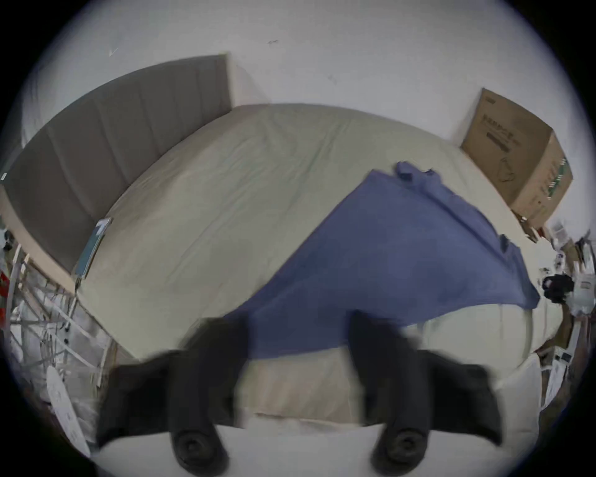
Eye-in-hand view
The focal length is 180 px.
### Find the real distance, not the image one, between the point at (395,189) and the point at (293,155). (Unit: metres) Return JSON.
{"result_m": 0.251}

### Are the camera and the point at (309,202) separated by more than 0.1 meters? Return JSON.
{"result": true}

### Estimate the camera's range to the point at (395,189). (Unit: metres) Return JSON.
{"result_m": 0.333}

### When you look at this picture and think about how far things are from the camera, which would you say is nearer, the point at (232,145) or the point at (392,281)? Return JSON.
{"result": "point at (392,281)"}

### Is the point at (205,245) or is the point at (293,155) the farther one from the camera? Return JSON.
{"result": "point at (293,155)"}

### Next, the distance between the point at (313,277) and the point at (309,202). (Unit: metres) Return JSON.
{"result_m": 0.139}

